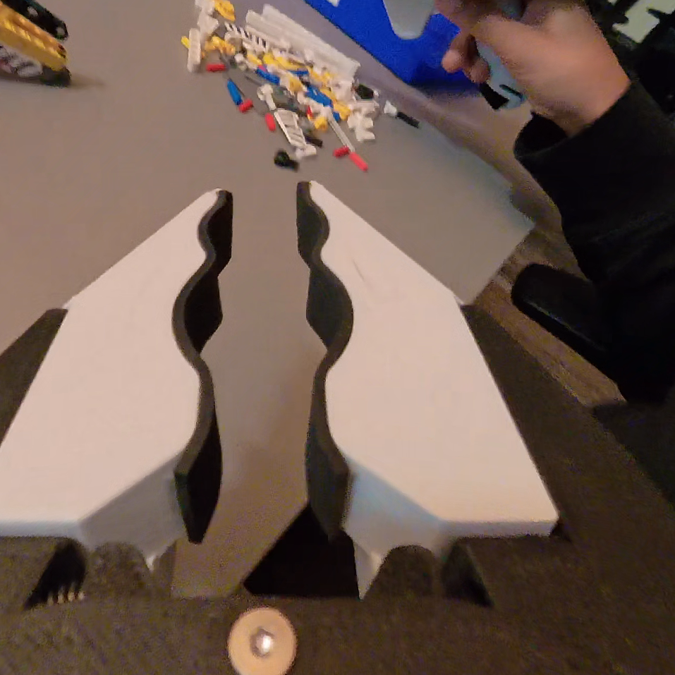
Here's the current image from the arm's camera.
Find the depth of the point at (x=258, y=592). About 18.4cm from the camera.
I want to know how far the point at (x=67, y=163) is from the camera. 24.6cm or so.
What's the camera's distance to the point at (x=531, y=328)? Estimated at 121.3cm.
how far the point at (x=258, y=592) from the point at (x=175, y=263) I get 12.1cm.
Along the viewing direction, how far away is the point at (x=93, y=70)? 30.1cm from the camera.
